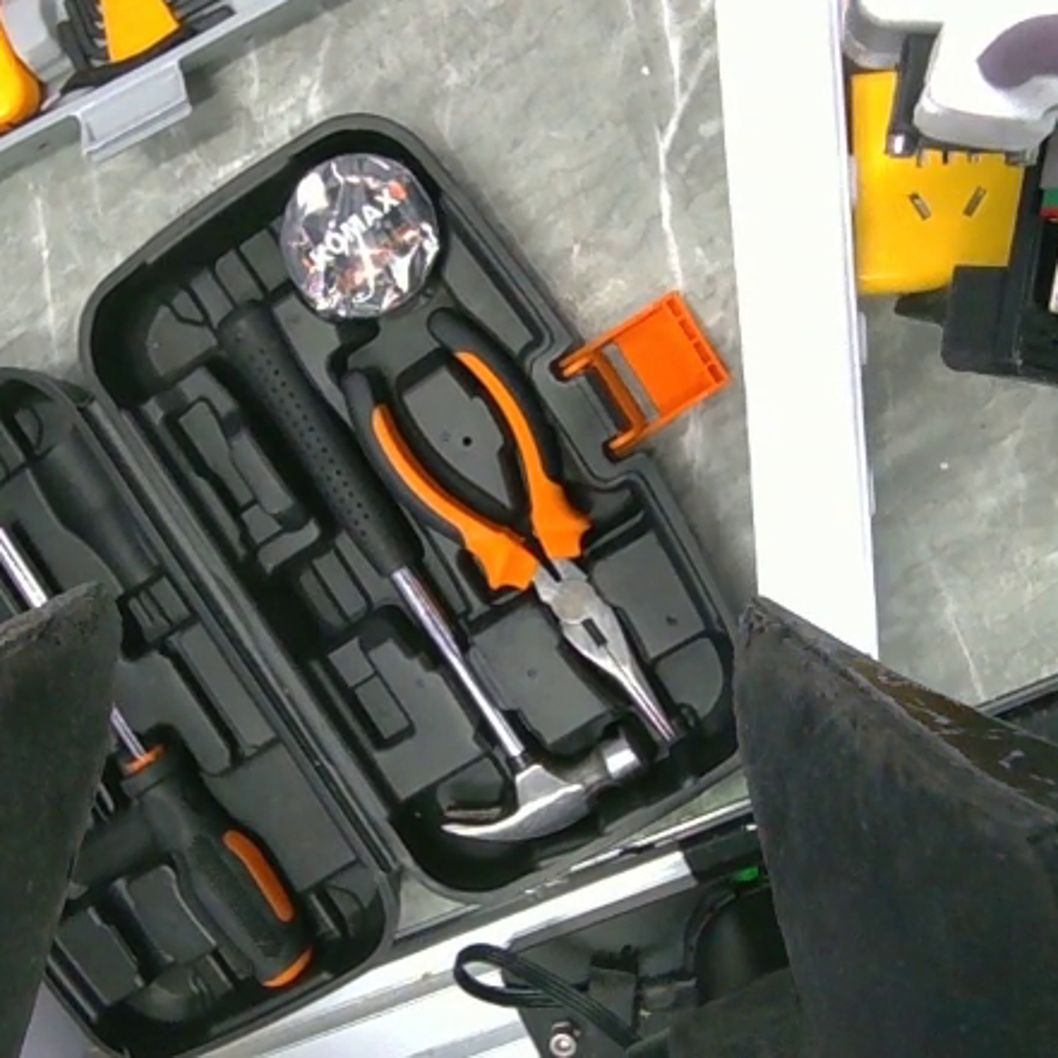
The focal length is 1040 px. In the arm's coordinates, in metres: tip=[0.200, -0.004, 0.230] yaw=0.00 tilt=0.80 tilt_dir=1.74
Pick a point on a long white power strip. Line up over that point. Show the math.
Long white power strip: pixel (790, 308)
Spot straight below the gripper: (552, 483)
Offset right in the picture ≈ 0.066 m
Offset up in the picture ≈ 0.053 m
Picture right, in the arm's axes = (cos(yaw), sin(yaw)) = (cos(0.00), sin(0.00)) = (1.000, 0.000)
Picture up, in the arm's axes = (-sin(yaw), cos(yaw)) = (0.000, 1.000)
Move = offset right × picture right + offset up × picture up = 0.066 × (1.000, 0.000) + 0.053 × (0.000, 1.000) = (0.066, 0.053) m
Target = tip + move = (0.200, -0.004) + (0.066, 0.053) = (0.266, 0.049) m
Distance to move = √(0.066² + 0.053²) = 0.085 m
Lined up before moving (within 0.02 m)? 0.085 ≥ 0.02, so no
